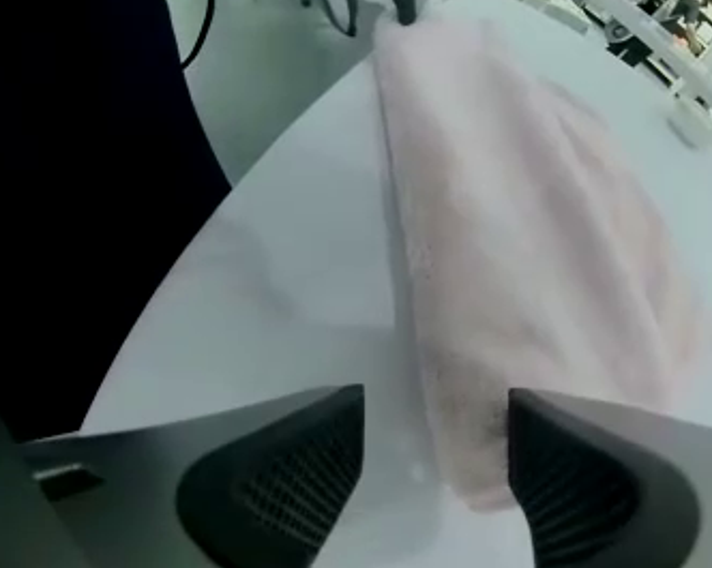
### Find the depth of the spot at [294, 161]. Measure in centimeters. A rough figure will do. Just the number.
17

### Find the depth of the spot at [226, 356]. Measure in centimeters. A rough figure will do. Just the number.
13

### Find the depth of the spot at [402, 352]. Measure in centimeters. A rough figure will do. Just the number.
14

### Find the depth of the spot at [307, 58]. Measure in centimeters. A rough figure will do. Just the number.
133

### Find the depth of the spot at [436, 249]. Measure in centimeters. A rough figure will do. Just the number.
15

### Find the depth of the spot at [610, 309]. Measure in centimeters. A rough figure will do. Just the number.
15

